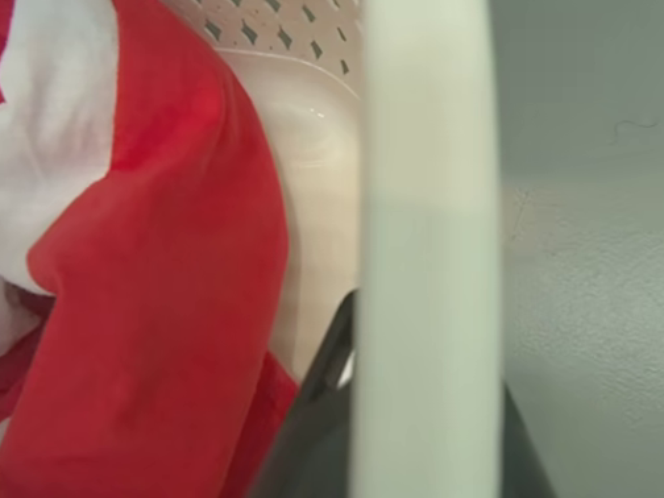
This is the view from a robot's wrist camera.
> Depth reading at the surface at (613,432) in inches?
7.7 inches
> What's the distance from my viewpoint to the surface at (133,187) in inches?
6.1 inches
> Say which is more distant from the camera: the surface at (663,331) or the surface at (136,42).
the surface at (663,331)
